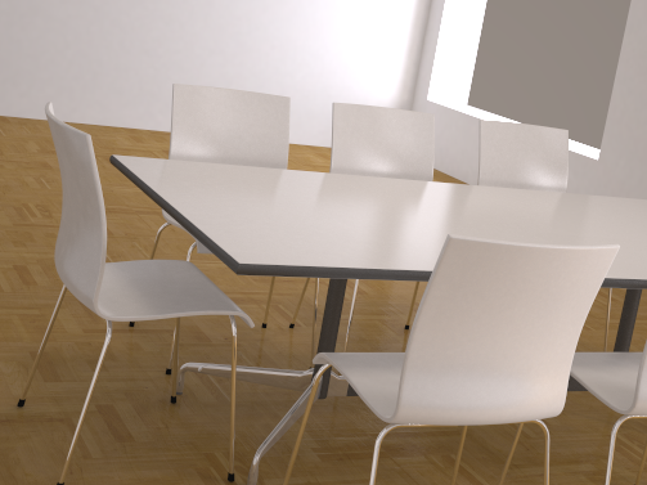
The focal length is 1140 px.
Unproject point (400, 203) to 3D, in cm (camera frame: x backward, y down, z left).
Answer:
(-377, -13, -26)

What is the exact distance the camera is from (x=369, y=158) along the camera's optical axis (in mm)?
4597

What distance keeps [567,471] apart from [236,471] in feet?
3.62

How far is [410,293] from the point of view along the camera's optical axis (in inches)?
215

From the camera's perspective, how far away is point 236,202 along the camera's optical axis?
3369mm

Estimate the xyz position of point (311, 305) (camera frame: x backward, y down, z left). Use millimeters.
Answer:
(-5015, 272, 48)

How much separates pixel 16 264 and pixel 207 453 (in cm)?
184

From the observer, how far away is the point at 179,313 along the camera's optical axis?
3084 millimetres

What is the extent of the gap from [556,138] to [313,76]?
4477 millimetres

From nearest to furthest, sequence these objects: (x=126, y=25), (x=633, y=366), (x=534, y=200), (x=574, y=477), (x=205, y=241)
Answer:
1. (x=205, y=241)
2. (x=633, y=366)
3. (x=574, y=477)
4. (x=534, y=200)
5. (x=126, y=25)

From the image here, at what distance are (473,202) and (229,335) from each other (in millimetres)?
1110

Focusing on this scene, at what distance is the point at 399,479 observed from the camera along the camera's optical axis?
11.3 feet

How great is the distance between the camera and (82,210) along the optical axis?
9.88 feet

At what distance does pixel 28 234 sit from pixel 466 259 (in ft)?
11.0

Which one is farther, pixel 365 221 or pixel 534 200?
pixel 534 200

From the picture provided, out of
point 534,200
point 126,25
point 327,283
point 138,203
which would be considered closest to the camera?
point 534,200

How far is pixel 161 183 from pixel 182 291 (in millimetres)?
387

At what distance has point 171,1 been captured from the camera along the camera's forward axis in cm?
859

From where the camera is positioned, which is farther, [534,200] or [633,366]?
[534,200]

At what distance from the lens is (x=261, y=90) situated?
9.09 m

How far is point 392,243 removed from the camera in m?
3.19

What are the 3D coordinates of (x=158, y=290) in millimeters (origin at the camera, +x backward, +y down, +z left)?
(-3246, 131, 459)
